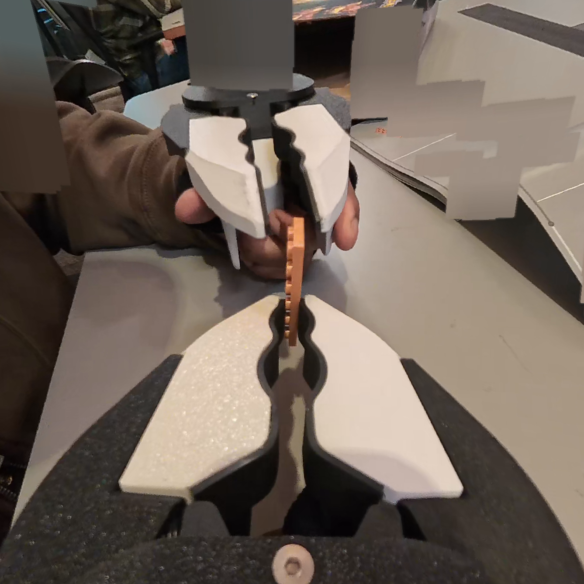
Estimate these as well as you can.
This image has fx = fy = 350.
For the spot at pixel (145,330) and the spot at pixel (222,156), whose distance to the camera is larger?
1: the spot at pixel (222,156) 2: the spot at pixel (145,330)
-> 2
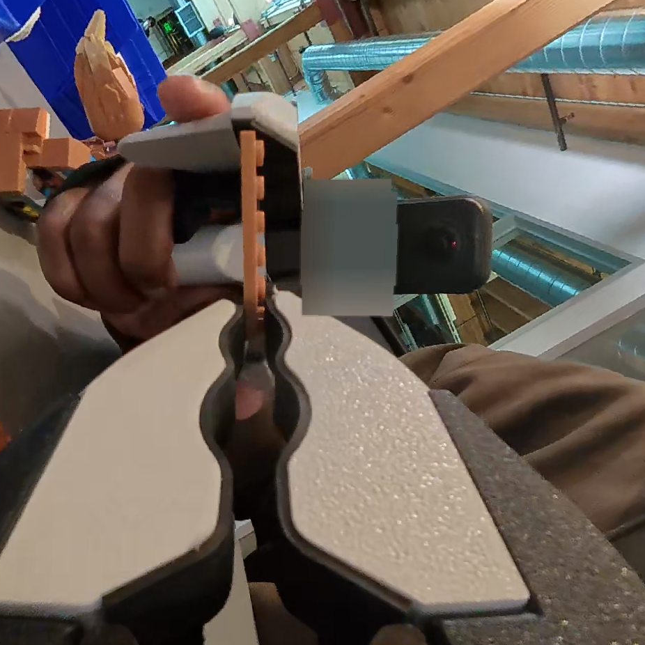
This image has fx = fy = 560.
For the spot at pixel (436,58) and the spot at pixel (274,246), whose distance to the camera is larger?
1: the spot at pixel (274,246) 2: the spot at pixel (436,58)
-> 2
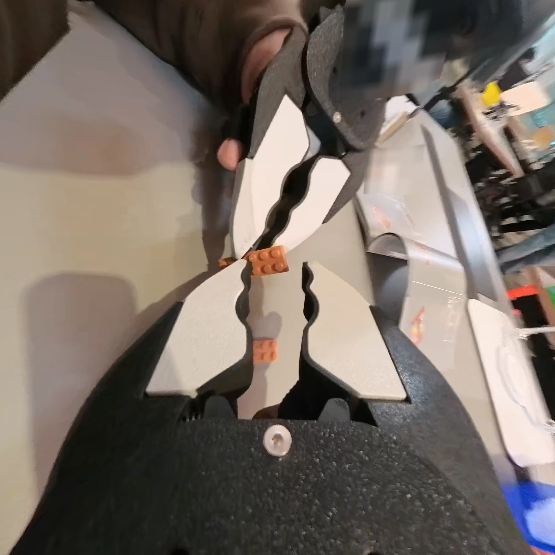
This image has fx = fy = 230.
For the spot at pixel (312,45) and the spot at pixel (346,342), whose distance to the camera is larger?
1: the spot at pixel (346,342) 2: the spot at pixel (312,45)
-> 2
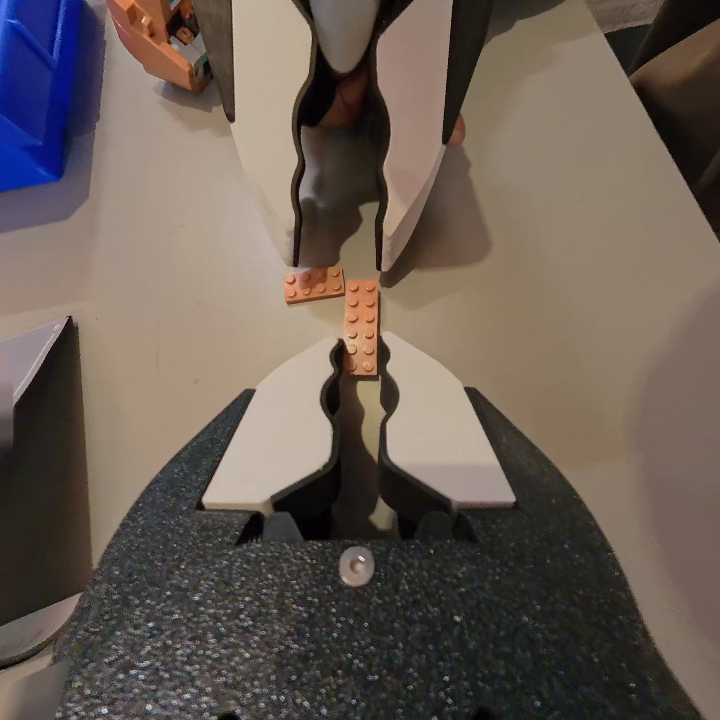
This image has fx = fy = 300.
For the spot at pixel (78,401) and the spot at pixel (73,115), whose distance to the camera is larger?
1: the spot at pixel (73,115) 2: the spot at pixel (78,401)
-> 1
